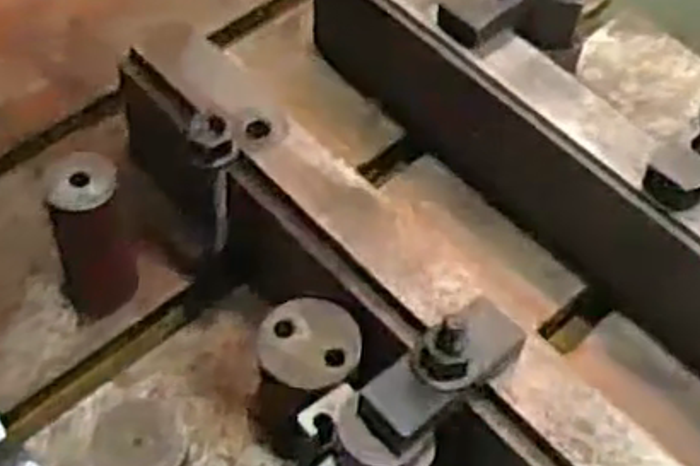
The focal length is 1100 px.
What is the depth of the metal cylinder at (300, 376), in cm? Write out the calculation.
Endpoints: (293, 298), (293, 457)
True span ≈ 8.0 cm
Apparent span = 457 − 298 = 159 px
Distance from the camera = focal length × true span ÷ apparent span = 1100 × 8.0 ÷ 159 = 55.3 cm
